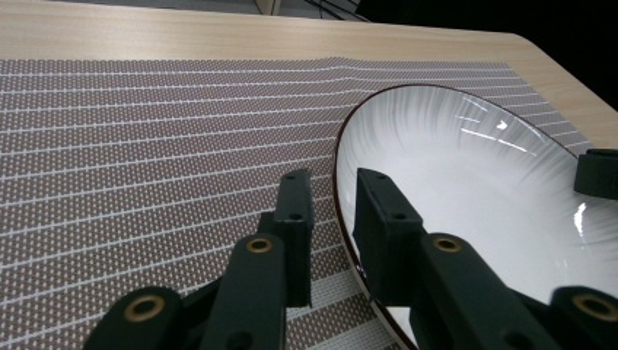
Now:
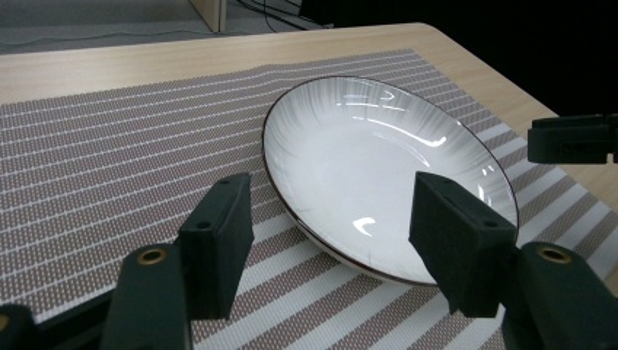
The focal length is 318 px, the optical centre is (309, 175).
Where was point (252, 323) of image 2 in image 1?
out of view
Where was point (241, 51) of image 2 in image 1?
[307, 36]
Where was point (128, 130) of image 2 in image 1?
[155, 115]
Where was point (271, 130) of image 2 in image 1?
[344, 143]
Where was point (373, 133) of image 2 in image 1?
[466, 166]
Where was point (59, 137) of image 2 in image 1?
[65, 112]
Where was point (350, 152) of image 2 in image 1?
[436, 188]
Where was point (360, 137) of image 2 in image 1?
[450, 169]
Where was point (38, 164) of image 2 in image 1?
[28, 144]
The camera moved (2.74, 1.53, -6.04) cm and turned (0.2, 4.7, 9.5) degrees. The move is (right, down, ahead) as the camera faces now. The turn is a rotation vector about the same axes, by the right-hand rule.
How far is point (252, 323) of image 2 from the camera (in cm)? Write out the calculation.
Same point in image 1: out of view, so can't triangulate
Depth ≈ 16.1 cm
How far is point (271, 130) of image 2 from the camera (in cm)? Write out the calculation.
Same point in image 1: (344, 143)
Lens distortion: small
Corrected for the turn = (344, 143) rotated by (-0.2, -4.7, -9.5) degrees = (312, 141)
Shift in x = 312 − 271 = 41 px
Pixels from centre = 312 − 309 = 3 px
Depth = (focal length × move right − pixels from centre × move ahead) ÷ shift = (318 × 2.74 − 3 × (-6.04)) ÷ 41 = (871.32 − (-18.12)) ÷ 41 = 889.44 ÷ 41 = 21.7 cm
